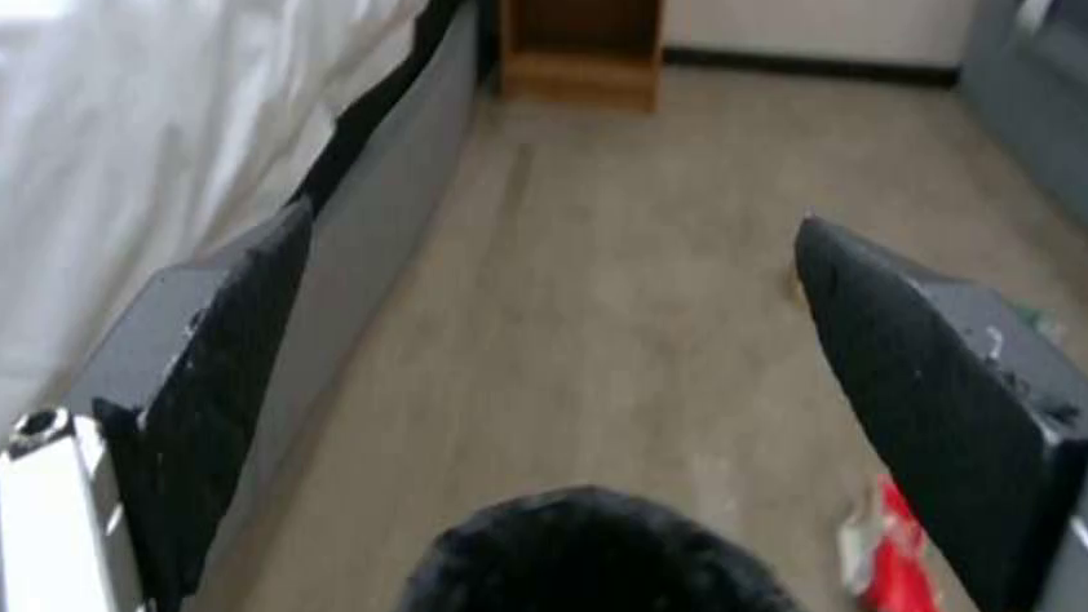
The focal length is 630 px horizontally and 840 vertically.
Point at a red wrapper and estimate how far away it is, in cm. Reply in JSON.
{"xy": [898, 571], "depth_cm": 64.2}
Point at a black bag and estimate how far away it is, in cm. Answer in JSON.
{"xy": [591, 579], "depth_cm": 39.2}
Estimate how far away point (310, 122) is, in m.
0.681
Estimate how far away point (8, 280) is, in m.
0.335
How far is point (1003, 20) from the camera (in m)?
1.511
